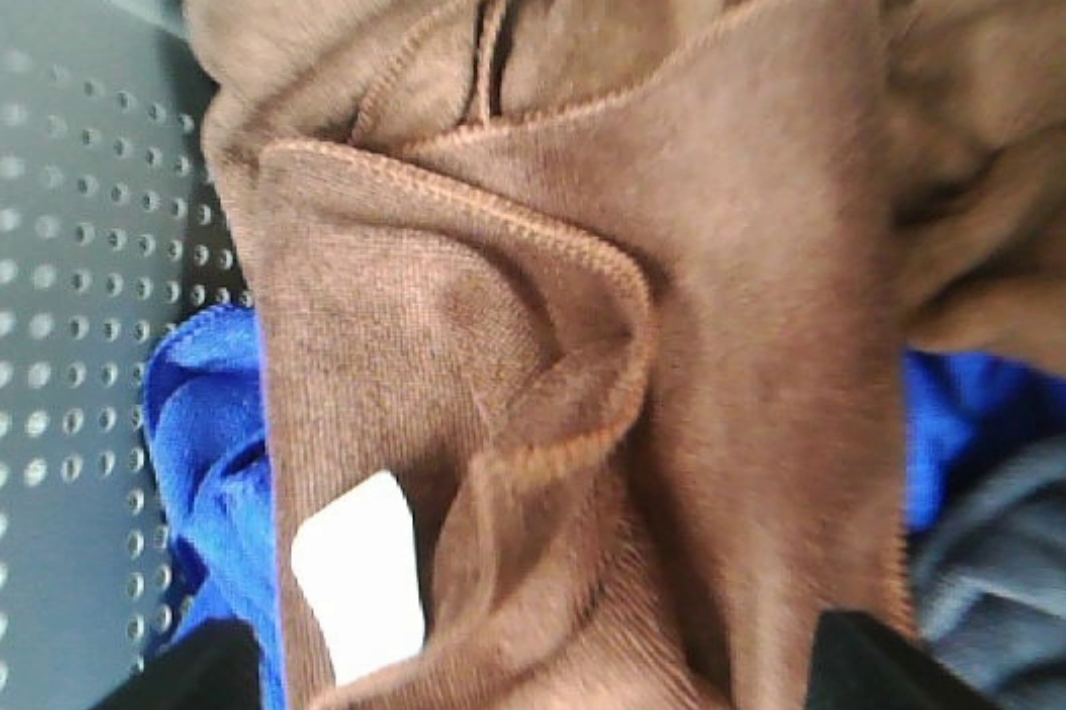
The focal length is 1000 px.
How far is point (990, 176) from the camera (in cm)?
18.0
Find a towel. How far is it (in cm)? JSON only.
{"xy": [555, 389], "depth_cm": 18.8}
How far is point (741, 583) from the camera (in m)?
0.179
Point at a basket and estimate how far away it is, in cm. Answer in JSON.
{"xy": [29, 288], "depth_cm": 20.5}
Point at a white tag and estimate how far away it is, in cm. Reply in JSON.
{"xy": [357, 575], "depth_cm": 18.3}
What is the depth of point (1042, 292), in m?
0.179
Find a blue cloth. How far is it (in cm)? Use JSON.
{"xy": [213, 450], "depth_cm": 23.0}
